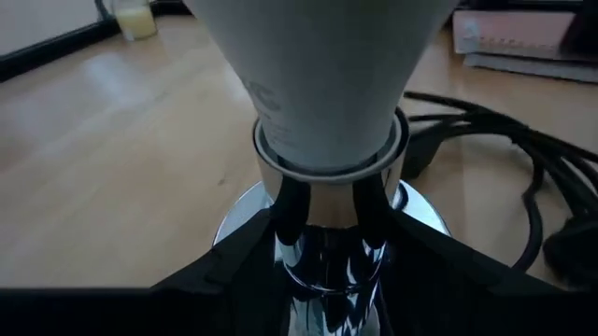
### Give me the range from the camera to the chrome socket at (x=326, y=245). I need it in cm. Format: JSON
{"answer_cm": 9.2}

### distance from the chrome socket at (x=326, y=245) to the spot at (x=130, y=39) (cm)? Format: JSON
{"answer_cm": 45.5}

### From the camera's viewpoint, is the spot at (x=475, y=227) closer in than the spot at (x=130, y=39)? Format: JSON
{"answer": true}

